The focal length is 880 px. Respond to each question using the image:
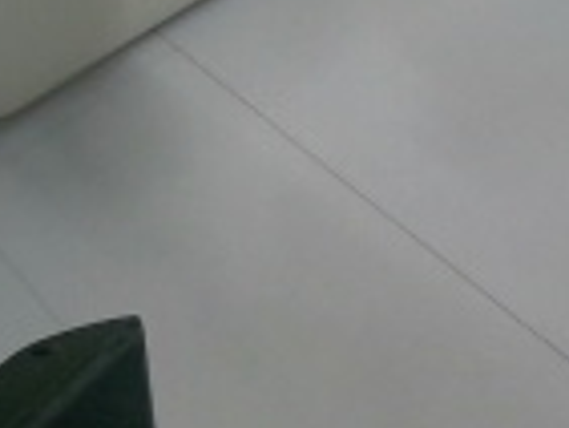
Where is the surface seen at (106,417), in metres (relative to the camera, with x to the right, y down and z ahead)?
(-0.016, 0.019, 0.086)

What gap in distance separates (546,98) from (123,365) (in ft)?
0.721

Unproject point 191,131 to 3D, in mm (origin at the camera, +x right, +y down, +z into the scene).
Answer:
(-29, -27, 312)

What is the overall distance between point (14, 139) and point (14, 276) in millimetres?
61

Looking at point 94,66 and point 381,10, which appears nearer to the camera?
point 381,10

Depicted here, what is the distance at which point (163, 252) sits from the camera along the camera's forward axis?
282 millimetres

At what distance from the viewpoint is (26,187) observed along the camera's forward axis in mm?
317

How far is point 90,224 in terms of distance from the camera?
29.9cm

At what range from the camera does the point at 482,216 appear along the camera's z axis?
25.7 cm

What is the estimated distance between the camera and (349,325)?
9.73 inches

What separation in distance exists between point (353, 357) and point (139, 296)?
7.1cm

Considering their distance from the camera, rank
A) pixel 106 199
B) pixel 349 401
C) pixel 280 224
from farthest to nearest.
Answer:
pixel 106 199
pixel 280 224
pixel 349 401

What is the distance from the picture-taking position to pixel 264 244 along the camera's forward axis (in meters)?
0.273

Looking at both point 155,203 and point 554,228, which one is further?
point 155,203

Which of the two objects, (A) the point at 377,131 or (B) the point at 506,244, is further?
(A) the point at 377,131

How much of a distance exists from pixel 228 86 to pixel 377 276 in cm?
10.1

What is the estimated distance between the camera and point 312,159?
0.951 feet

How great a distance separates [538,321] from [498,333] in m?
0.012

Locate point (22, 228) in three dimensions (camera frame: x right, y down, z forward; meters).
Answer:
(-0.082, 0.006, 0.305)

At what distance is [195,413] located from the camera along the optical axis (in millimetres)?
244

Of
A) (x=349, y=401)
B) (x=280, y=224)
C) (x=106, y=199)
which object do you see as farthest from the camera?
(x=106, y=199)

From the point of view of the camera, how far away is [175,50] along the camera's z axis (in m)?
0.340

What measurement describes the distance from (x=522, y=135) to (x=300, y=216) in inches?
2.91
